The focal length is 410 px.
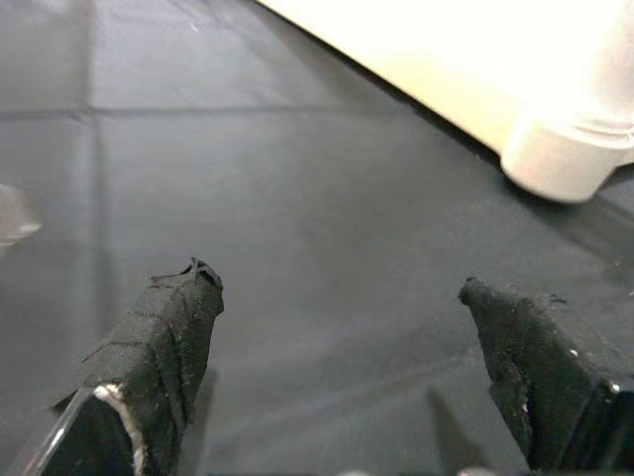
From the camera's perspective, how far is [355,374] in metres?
0.130

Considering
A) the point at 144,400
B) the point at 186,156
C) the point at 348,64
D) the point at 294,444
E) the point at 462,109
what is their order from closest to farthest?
1. the point at 144,400
2. the point at 294,444
3. the point at 186,156
4. the point at 462,109
5. the point at 348,64

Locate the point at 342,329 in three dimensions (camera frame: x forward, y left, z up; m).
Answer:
(0.143, -0.008, -0.032)

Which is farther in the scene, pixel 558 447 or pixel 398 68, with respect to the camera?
pixel 398 68

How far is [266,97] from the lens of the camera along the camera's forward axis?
27.6 cm

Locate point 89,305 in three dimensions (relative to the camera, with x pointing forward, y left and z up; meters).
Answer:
(0.131, 0.076, -0.022)

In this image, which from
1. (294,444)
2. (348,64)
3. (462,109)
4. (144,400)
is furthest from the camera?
(348,64)

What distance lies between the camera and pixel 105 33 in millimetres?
310

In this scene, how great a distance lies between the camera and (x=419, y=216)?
20.0cm

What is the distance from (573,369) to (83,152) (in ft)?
0.692

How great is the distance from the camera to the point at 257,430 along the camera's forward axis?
0.111 m

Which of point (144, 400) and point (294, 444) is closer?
point (144, 400)

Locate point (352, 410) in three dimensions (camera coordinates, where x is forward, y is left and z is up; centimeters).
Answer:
(12.0, -0.9, -5.1)

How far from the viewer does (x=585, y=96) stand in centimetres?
20.0

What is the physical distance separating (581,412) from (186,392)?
0.231ft

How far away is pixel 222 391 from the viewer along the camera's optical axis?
0.383 feet

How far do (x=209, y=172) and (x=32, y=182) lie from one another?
7.5 cm

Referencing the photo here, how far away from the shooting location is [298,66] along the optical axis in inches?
13.09

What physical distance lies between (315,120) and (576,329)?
0.220 meters

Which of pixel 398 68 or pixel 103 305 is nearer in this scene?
pixel 103 305

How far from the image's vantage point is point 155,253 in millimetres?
154

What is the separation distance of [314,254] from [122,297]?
0.243 feet
